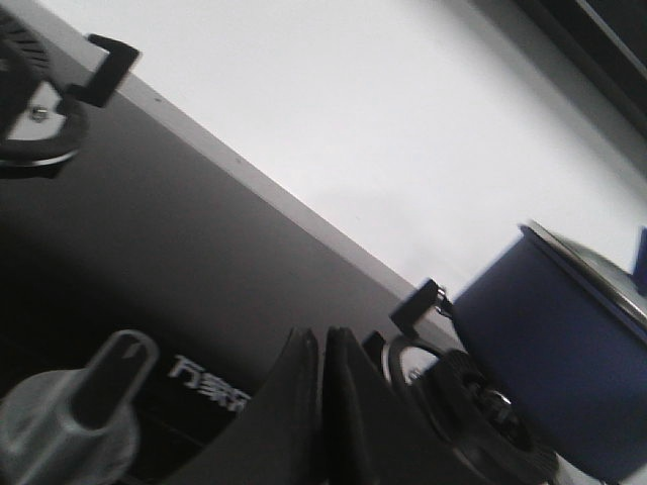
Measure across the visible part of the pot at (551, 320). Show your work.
Actual span ≈ 12.6 cm
Edges: (550, 233), (550, 445)
Span in pixels = 445 - 233 = 212 px
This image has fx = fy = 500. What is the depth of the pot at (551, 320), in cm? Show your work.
Distance = focal length · actual span / span in pixels = 500 · 12.6 / 212 = 29.7 cm
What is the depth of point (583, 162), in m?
0.581
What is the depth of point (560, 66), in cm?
53.9
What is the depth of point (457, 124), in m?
0.557
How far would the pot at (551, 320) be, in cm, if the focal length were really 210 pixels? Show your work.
Distance = focal length · actual span / span in pixels = 210 · 12.6 / 212 = 12.5 cm
